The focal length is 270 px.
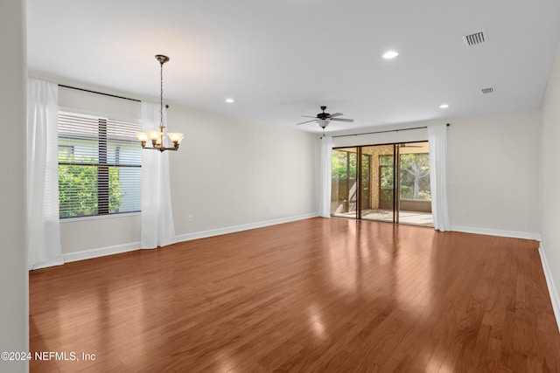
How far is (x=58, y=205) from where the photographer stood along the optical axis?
413cm

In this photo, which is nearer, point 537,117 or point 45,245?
point 45,245

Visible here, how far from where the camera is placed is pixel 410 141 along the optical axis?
744 centimetres

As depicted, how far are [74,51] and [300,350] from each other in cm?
410

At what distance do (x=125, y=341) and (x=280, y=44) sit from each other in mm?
3251

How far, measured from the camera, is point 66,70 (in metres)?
3.84

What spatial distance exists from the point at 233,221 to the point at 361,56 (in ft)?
15.4

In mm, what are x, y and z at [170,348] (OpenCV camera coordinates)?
(-861, 1276, 2129)

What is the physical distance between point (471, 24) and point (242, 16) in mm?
2194

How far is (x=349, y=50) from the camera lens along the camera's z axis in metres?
3.18

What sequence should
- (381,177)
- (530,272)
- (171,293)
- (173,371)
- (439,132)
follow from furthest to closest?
1. (381,177)
2. (439,132)
3. (530,272)
4. (171,293)
5. (173,371)

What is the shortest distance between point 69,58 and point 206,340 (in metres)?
3.76

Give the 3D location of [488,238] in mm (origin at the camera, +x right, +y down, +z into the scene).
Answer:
(4612, 1141, 6000)

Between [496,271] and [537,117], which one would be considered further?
[537,117]

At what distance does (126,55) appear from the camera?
3.36 meters

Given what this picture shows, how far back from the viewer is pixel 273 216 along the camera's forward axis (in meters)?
7.81

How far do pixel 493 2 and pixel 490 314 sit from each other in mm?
2870

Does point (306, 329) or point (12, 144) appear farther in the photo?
point (306, 329)

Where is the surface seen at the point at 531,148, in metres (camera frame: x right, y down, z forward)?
(5.40, -0.83, 5.82)

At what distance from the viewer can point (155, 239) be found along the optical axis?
202 inches

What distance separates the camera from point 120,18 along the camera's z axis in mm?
2584

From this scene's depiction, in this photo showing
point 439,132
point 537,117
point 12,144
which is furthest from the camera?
point 439,132

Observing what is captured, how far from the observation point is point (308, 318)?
102 inches
